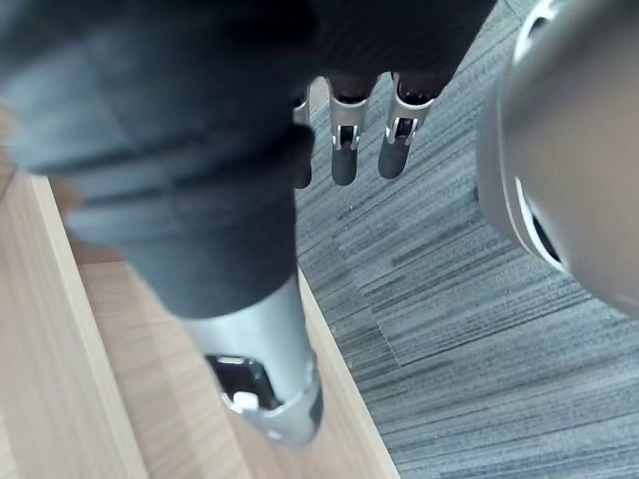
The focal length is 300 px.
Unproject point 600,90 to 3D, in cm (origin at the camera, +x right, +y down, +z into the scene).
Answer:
(12.9, -7.1, 13.1)

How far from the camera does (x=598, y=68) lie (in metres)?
0.129

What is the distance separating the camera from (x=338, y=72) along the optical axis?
0.071 metres

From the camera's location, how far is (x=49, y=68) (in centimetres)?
3.5

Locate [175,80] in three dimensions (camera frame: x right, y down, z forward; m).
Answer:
(-0.016, -0.021, 0.037)

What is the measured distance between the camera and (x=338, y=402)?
2.120 ft

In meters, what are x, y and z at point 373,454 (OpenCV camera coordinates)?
(0.132, 0.417, 0.619)

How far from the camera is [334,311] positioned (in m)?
0.711

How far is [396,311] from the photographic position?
2.084 feet

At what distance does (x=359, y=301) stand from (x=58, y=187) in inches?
22.73

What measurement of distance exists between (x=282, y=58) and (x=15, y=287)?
23.48 inches

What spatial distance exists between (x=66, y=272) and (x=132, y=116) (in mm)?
440

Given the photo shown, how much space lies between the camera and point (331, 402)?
65.4cm

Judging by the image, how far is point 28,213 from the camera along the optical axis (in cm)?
41.0

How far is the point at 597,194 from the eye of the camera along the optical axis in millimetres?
153

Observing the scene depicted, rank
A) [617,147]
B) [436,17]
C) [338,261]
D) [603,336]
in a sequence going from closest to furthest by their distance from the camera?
[436,17] < [617,147] < [603,336] < [338,261]

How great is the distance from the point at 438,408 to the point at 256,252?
69.0 centimetres

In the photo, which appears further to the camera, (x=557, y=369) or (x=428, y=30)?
(x=557, y=369)

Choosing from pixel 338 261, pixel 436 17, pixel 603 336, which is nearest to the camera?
pixel 436 17

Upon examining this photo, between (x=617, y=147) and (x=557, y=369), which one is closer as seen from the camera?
(x=617, y=147)

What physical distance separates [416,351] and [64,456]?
595 mm

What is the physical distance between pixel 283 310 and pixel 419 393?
0.670 meters

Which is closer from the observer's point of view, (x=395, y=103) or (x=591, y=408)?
(x=395, y=103)
